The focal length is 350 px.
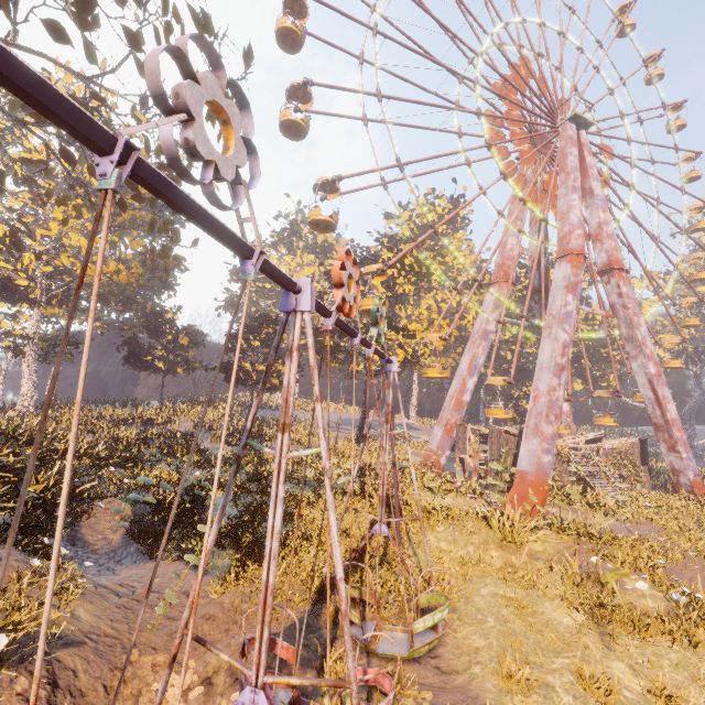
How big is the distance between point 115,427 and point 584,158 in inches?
1661

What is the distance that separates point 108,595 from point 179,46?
10.5 metres

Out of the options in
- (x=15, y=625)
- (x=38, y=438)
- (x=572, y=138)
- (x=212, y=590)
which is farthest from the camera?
(x=572, y=138)

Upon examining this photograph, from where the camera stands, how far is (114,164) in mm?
1972

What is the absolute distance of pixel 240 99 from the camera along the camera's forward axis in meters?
3.16

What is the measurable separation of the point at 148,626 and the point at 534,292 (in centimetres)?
3183

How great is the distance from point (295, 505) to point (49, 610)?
15180mm

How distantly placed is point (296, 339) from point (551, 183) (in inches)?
1174

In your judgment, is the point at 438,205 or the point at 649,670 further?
the point at 438,205

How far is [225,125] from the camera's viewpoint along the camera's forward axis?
2967mm

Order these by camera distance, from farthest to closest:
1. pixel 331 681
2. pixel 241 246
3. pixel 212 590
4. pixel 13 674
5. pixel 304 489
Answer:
pixel 304 489 > pixel 212 590 > pixel 13 674 > pixel 331 681 > pixel 241 246

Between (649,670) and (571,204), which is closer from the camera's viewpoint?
(649,670)

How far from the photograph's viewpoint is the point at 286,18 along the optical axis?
19.5 meters

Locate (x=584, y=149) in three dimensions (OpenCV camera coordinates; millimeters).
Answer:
(17257, -15126, 26234)

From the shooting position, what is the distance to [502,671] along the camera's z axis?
6734mm

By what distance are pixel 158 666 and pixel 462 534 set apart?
9.22 metres

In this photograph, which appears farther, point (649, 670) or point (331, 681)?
point (649, 670)

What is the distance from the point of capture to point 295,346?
4199mm

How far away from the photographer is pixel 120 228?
36.1 m

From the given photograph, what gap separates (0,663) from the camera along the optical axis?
16.6 feet

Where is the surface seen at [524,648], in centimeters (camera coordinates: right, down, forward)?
(362, 621, 741)

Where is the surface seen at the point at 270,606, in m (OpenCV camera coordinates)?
(-0.88, 2.71, 3.77)

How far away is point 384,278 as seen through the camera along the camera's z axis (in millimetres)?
21172
